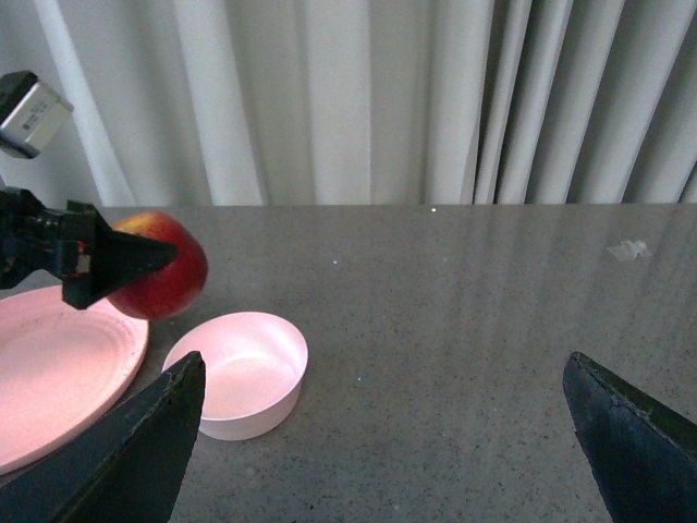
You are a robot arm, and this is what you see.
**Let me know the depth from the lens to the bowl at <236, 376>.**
40.2 centimeters

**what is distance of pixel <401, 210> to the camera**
71.1 centimeters

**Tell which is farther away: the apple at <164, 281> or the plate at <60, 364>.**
the plate

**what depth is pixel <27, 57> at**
61.2 centimeters

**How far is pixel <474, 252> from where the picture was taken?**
59.2 centimeters

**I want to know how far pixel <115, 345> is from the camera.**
43.5 centimeters

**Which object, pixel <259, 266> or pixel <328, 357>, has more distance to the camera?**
pixel <259, 266>

